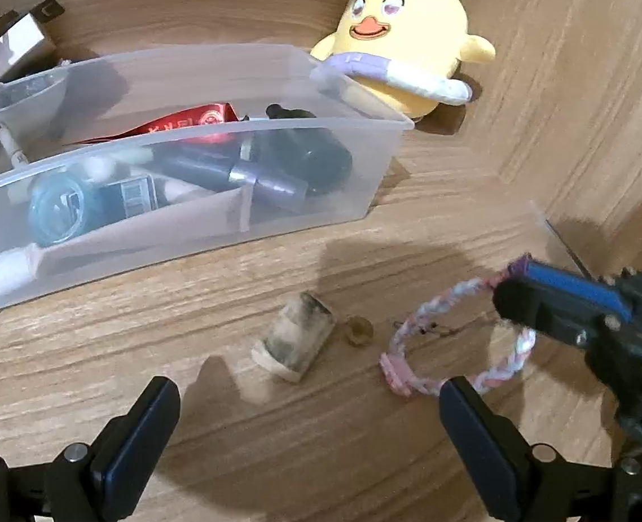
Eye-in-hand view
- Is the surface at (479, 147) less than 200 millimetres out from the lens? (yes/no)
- No
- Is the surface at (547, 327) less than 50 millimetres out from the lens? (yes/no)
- No
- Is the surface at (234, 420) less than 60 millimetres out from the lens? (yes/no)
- No
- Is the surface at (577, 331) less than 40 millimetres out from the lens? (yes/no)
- No
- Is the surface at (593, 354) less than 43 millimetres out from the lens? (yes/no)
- No
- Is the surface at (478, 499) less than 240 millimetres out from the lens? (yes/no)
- Yes
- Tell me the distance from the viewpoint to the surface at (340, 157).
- 174 millimetres
